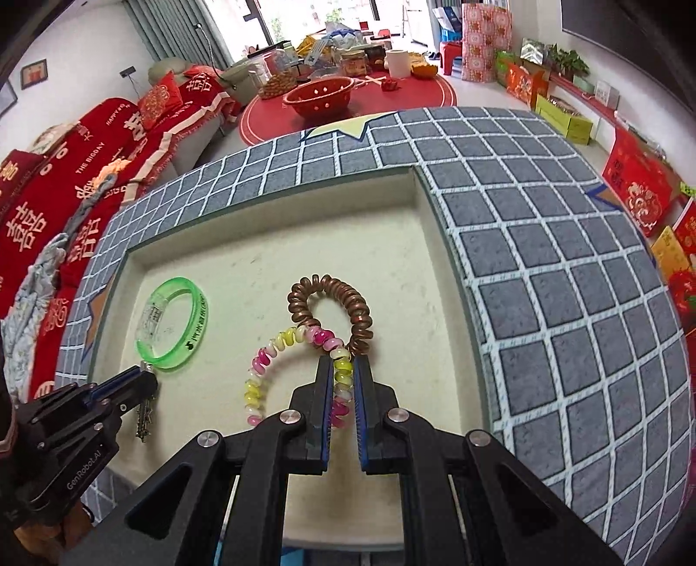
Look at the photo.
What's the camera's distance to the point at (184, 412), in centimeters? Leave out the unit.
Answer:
14.8
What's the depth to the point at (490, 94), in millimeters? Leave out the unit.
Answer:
1301
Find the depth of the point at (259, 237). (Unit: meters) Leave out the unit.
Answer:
0.205
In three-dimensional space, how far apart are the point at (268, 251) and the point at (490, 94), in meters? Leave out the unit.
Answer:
2.165
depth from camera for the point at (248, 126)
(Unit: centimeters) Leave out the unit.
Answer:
65.1
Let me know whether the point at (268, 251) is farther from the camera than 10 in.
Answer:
no
